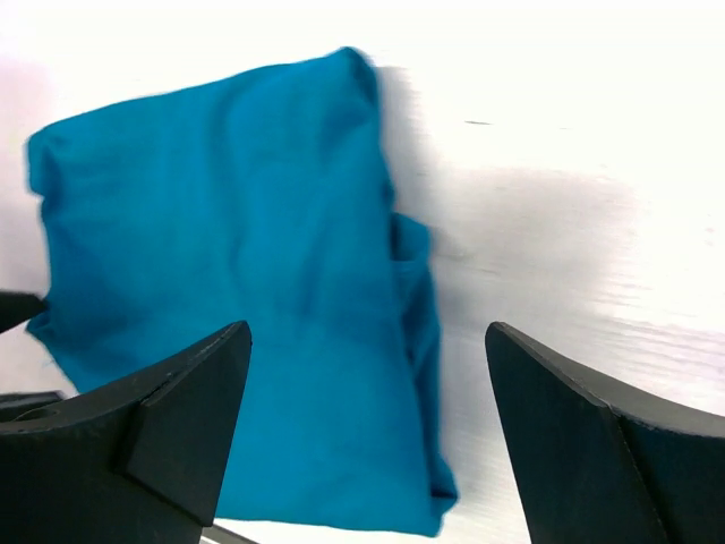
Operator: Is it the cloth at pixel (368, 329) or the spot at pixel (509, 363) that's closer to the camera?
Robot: The spot at pixel (509, 363)
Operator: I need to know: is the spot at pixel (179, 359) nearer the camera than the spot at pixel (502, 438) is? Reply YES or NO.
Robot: YES
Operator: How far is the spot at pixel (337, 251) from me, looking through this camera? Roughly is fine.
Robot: 21 cm
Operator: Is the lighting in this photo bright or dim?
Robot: Bright, with washed-out areas
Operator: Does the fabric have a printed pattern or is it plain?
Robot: Plain, with some creases
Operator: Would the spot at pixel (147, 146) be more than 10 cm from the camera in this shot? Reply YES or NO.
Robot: YES
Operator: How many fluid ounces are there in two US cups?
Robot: There are 16 US fluid ounces in two US cups.
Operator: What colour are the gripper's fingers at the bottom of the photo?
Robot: Black or dark grey
